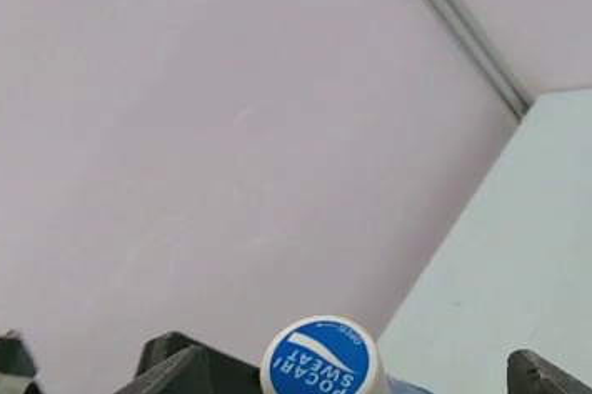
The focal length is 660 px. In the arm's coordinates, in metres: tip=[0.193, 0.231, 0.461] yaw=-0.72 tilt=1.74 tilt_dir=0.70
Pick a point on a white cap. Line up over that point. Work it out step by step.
White cap: pixel (326, 386)
Going straight down, the gripper lands at: (376, 381)
Gap right in the image ≈ -0.011 m
Gap up in the image ≈ 0.002 m
Image right, in the arm's axes = (cos(yaw), sin(yaw)) = (cos(-0.72), sin(-0.72)) = (0.752, -0.659)
Image up, in the arm's axes = (-sin(yaw), cos(yaw)) = (0.659, 0.752)
Move = gap right × image right + gap up × image up = -0.011 × (0.752, -0.659) + 0.002 × (0.659, 0.752) = (-0.007, 0.009) m
Goal = tip + move = (0.193, 0.231) + (-0.007, 0.009) = (0.186, 0.240) m
Distance to move = √((-0.007)² + 0.009²) = 0.011 m
Lined up already (within 0.02 m)? 0.011 < 0.02, so yes
